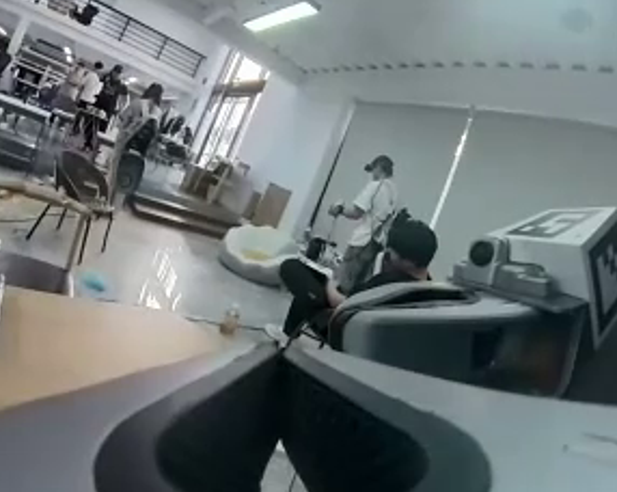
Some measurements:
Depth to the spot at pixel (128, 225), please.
3.28m.

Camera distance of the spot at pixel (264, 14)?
2.68m.

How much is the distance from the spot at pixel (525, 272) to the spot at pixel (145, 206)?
4.42m.

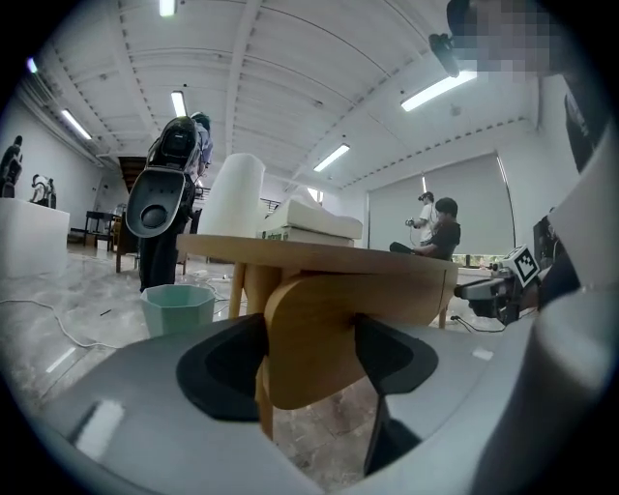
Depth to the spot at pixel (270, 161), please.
3.80m.

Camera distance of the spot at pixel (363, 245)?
4.29m.

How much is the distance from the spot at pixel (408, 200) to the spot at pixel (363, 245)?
1.80m.

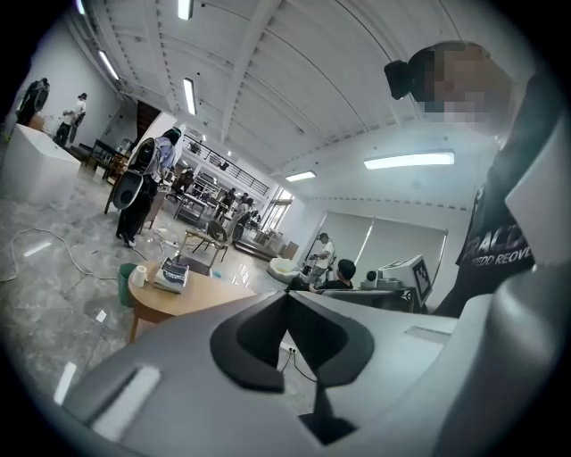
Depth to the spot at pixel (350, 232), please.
3.73m.

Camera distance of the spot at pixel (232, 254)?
3.41m.

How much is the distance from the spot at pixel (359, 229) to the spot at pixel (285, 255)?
2.74m.

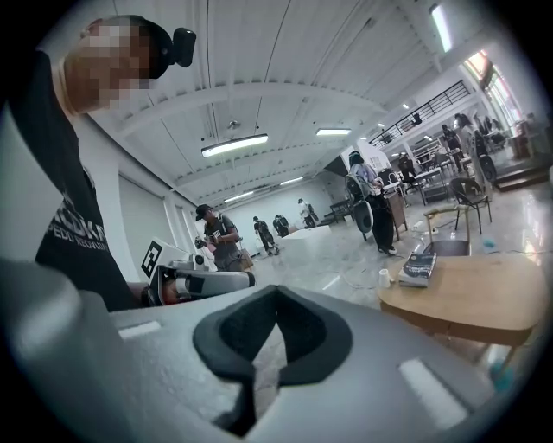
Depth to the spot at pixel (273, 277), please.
2.78m.

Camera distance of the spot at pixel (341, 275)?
1.75m.

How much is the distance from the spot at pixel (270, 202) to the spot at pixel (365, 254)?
3.59m.

